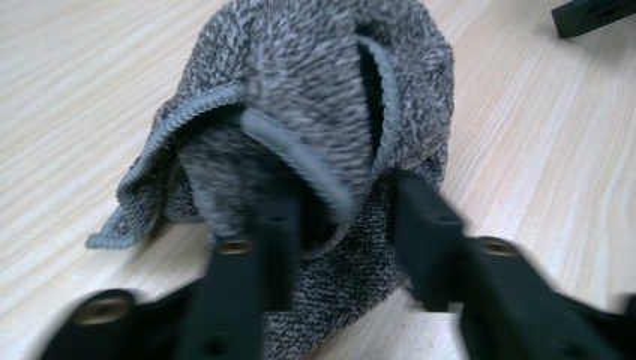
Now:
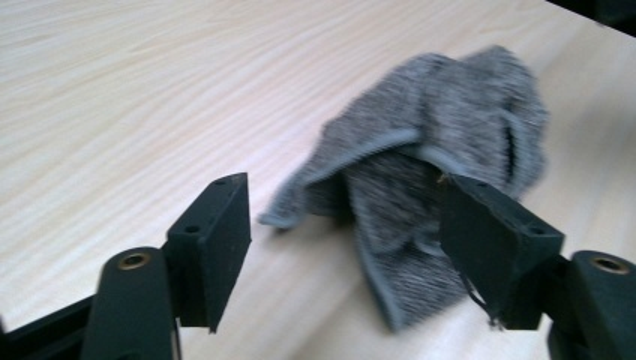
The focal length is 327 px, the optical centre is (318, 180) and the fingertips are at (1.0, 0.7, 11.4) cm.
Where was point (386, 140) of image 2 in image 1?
[191, 107]
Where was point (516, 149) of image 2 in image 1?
[384, 94]
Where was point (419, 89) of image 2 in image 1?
[243, 25]
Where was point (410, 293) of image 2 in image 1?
[283, 316]
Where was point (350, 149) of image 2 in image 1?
[156, 129]
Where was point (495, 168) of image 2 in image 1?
[355, 129]
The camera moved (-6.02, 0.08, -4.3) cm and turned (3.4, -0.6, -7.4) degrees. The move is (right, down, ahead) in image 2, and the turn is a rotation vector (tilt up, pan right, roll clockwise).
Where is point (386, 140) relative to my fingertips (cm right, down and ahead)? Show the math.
Match in image 1: (191, 107)
Lens distortion: small
Without the rotation = (191, 107) rotated by (-3.4, 0.6, 7.4) degrees = (206, 112)
Disparity in x = 206 - 386 = -180 px
Pixels from centre = 206 - 318 = -112 px
Depth = (focal length × move right - pixels from centre × move ahead) / disparity = (327 × (-6.02) - (-112) × (-4.3)) / (-180) = (-1968.54 - 481.6) / (-180) = -2450.14 / (-180) = 13.6 cm
Right of the camera = (x - centre x) × depth / focal length = (386 - 318) × 13.6 / 327 = 2.8 cm
Down from the camera = (y - centre y) × depth / focal length = (140 - 180) × 13.6 / 327 = -1.7 cm
From the fingertips = (right, down, depth) - fingertips = (2.8, -1.7, 13.6) - (1.0, 0.7, 11.4) = (1.8, -2.4, 2.2) cm
Would the fingertips close on that exact spot? no
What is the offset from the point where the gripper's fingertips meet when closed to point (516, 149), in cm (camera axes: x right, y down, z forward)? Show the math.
Match in image 1: (384, 94)
Lens distortion: small
Without the rotation = (384, 94) rotated by (-3.4, 0.6, 7.4) degrees = (396, 124)
Disparity in x = 396 - 516 = -120 px
Pixels from centre = 396 - 318 = 78 px
Depth = (focal length × move right - pixels from centre × move ahead) / disparity = (327 × (-6.02) - 78 × (-4.3)) / (-120) = (-1968.54 - (-335.4)) / (-120) = -1633.14 / (-120) = 13.6 cm
Right of the camera = (x - centre x) × depth / focal length = (516 - 318) × 13.6 / 327 = 8.2 cm
Down from the camera = (y - centre y) × depth / focal length = (149 - 180) × 13.6 / 327 = -1.3 cm
From the fingertips = (right, down, depth) - fingertips = (8.2, -1.3, 13.6) - (1.0, 0.7, 11.4) = (7.2, -2.0, 2.2) cm
Would the fingertips close on that exact spot? no
